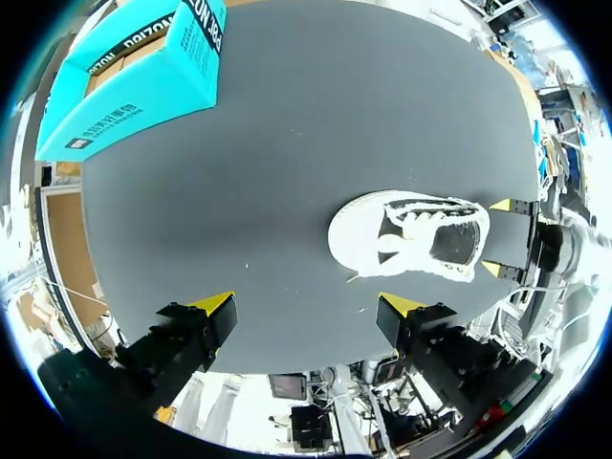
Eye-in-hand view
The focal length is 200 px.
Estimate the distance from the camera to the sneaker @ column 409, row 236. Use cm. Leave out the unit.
19.1
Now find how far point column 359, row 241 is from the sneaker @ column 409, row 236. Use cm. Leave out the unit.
5.7
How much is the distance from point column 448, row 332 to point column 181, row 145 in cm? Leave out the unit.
32.1
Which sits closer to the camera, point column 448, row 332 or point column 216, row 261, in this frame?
point column 448, row 332
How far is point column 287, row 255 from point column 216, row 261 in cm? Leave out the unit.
9.9
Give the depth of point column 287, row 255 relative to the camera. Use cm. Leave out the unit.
26.1
